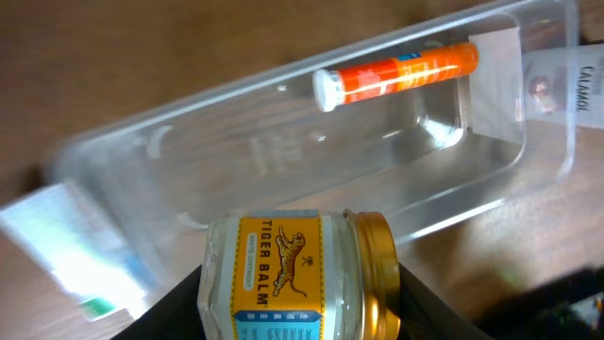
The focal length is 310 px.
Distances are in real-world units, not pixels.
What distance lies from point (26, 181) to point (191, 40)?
0.595 ft

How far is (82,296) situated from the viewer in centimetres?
25.8

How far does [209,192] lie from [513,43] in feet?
0.906

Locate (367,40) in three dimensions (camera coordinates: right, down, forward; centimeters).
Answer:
(5.6, -11.5, 26.8)

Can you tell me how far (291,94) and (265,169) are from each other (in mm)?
72

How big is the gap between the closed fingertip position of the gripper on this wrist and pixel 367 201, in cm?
22.9

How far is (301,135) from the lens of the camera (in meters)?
0.282

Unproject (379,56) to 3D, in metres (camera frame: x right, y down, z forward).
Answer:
(0.068, -0.102, 0.271)

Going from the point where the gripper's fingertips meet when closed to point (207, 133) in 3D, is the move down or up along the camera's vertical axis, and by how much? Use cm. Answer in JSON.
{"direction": "up", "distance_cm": 6.6}

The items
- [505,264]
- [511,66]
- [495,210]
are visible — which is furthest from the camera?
[505,264]

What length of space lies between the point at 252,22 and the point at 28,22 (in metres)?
0.163

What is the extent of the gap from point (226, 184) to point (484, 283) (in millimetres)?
336

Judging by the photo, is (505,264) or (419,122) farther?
(505,264)

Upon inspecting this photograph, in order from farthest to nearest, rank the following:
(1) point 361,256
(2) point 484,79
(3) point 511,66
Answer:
(2) point 484,79 → (3) point 511,66 → (1) point 361,256

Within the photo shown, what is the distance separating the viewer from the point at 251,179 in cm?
28.6

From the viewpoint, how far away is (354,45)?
0.266 meters

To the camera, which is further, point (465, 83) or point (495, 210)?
point (495, 210)

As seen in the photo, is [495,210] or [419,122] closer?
[419,122]

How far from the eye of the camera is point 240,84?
0.258 metres

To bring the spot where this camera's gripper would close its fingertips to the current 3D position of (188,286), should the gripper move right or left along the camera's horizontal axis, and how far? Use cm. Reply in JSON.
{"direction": "left", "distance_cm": 2.8}

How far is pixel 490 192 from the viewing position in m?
0.251

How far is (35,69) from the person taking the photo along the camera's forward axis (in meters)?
0.232

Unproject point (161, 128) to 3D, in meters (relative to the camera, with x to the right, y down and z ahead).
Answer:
(-0.121, -0.036, 0.260)

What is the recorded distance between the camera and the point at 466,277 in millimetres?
368

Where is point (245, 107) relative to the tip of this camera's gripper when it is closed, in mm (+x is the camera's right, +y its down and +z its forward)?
(-49, -89, 171)

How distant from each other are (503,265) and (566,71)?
26.3 centimetres

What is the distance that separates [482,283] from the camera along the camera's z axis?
0.376 m
